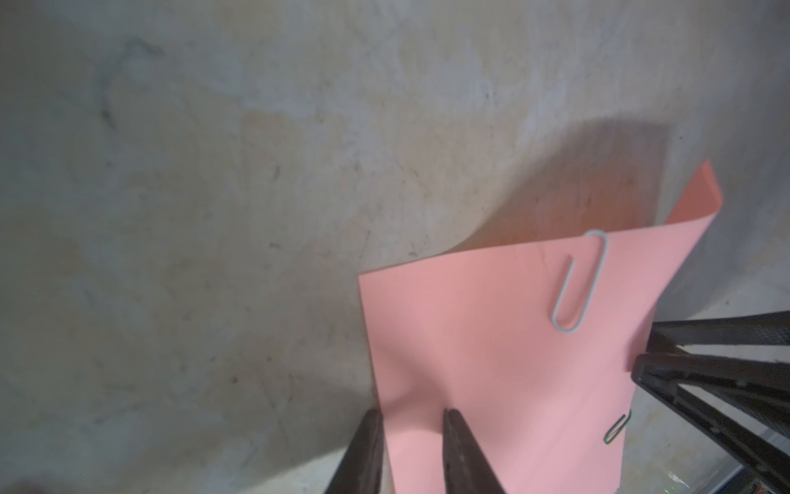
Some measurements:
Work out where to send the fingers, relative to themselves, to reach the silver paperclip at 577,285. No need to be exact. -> Right by 64 mm / up by 34 mm / forward by 26 mm.
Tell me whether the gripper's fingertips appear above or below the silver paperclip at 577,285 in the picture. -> Below.
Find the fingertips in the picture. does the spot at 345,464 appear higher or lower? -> Lower.
